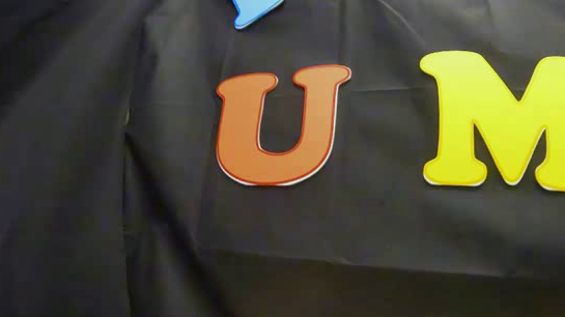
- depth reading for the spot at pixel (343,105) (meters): 0.655
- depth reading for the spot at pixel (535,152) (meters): 0.499
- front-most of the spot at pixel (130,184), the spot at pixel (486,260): spot at pixel (486,260)
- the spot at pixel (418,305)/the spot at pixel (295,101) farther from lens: spot at pixel (295,101)
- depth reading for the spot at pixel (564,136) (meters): 0.469
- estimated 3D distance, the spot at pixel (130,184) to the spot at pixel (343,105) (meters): 0.552
